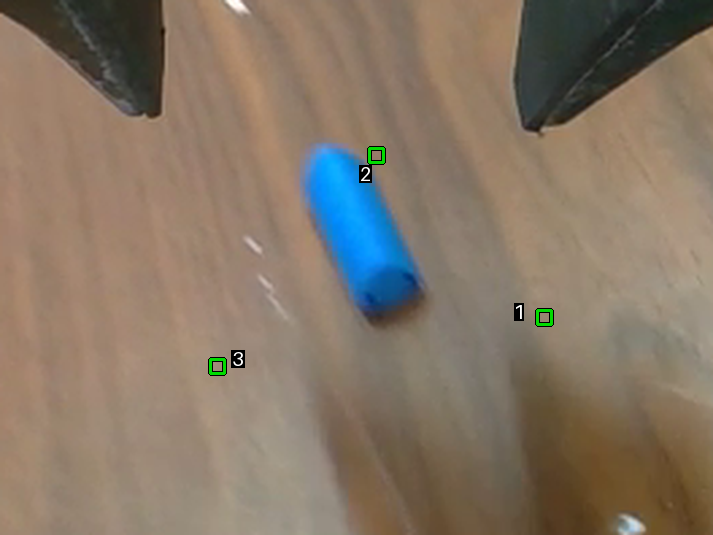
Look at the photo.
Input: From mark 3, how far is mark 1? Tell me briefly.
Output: Around 5.8 cm, point to point.
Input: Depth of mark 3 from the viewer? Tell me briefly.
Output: Roughly 18.8 cm from the viewpoint.
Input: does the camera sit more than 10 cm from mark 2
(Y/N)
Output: Y
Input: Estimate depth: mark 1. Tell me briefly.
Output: The camera is 18.0 cm from mark 1.
